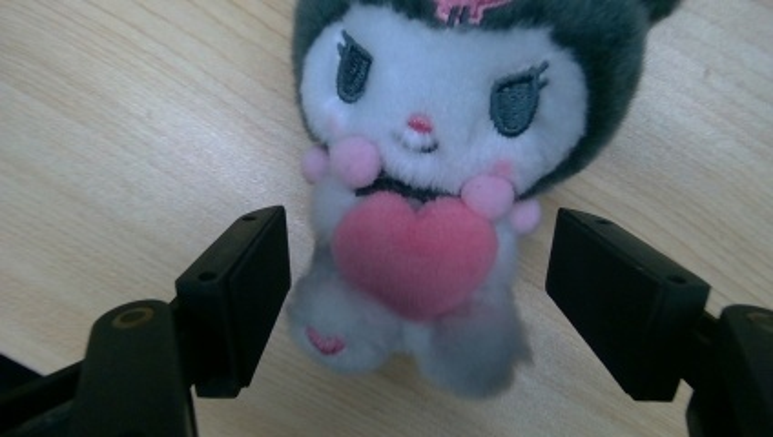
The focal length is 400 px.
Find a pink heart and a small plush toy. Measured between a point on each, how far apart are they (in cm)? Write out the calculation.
Pink heart: pixel (414, 257), depth ≈ 7.3 cm
Small plush toy: pixel (465, 95), depth ≈ 7.0 cm
Difference in the image plane ≈ 3.0 cm
Depth difference = 7.3 − 7.0 = 0.3 cm
Straight-line distance = √(difference in the image plane² + depth difference²) = √(3.0² + 0.3²) = 3.0 cm
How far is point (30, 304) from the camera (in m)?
0.139
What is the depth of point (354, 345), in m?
0.080
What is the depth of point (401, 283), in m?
0.075
